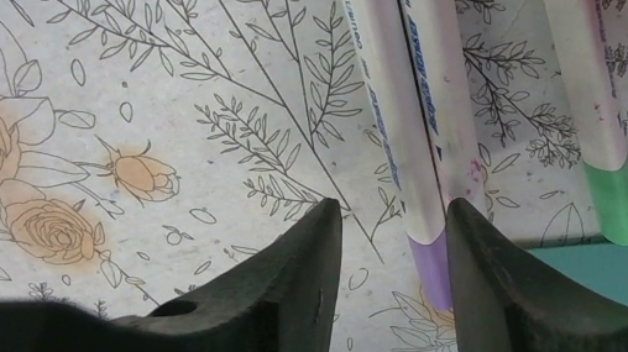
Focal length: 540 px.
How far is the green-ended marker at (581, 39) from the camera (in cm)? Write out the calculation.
Real size ≈ 1.2 cm
Opposite edges: (553, 47), (600, 35)
Size in pixels = √((600 − 553)² + (47 − 35)²) = 49 px
Distance = focal length × real size / size in pixels = 540 × 1.2 / 49 = 13.2 cm
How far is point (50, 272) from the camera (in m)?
0.18
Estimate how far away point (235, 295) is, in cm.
7.9
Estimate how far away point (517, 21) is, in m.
0.14
